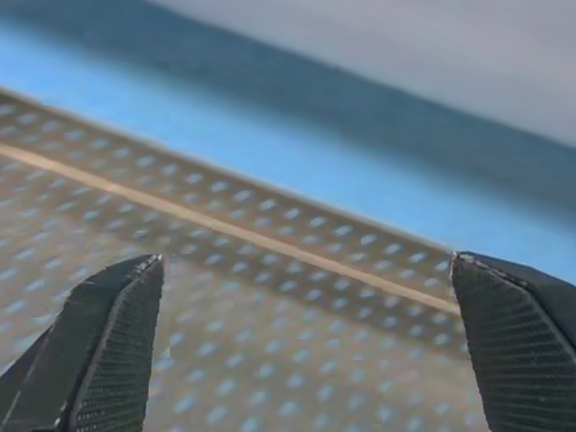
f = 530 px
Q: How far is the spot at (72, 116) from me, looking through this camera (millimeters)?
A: around 320mm
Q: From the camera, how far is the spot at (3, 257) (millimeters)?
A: around 271mm
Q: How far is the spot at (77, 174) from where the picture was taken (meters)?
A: around 0.334m
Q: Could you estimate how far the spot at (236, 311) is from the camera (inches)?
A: around 11.6in
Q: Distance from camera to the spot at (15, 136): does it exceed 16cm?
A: yes
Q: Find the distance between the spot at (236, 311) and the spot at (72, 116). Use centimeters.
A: around 16.1cm
